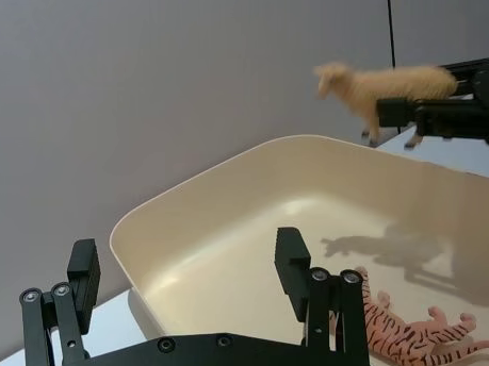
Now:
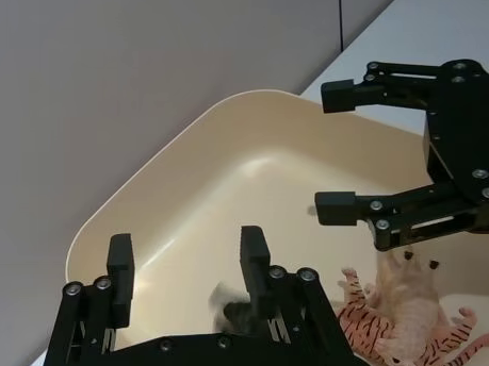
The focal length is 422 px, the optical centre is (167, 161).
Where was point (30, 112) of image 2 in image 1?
[112, 103]
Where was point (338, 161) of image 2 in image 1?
[369, 201]
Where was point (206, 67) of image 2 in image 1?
[257, 110]
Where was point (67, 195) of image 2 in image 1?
[126, 181]
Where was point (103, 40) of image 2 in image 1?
[174, 66]
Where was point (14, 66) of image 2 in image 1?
[108, 66]
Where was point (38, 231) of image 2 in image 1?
[98, 203]
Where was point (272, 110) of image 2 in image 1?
[313, 153]
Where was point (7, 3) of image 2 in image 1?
[112, 24]
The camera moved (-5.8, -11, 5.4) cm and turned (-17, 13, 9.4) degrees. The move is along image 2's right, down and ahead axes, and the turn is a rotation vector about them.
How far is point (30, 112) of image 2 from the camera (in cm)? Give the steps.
Same point in image 1: (112, 103)
Lens distortion: small
With the camera's turn undone = (112, 103) rotated by (17, -13, -9.4) degrees = (-22, -22)
Shift in y = -22 - 112 = -134 px
Pixels from centre = -22 - 161 = -183 px
Depth = (focal length * move down - pixels from centre * move ahead) / shift = (422 * (-11) - (-183) * 5.4) / (-134) = (-4642 - (-988.2)) / (-134) = -3653.8 / (-134) = 27.3 cm
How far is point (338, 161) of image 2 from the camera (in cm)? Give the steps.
Same point in image 1: (369, 201)
Lens distortion: small
With the camera's turn undone = (369, 201) rotated by (17, -13, -9.4) degrees = (258, 52)
Shift in y = 52 - 161 = -109 px
Pixels from centre = 52 - 161 = -109 px
Depth = (focal length * move down - pixels from centre * move ahead) / shift = (422 * (-11) - (-109) * 5.4) / (-109) = (-4642 - (-588.6)) / (-109) = -4053.4 / (-109) = 37.2 cm
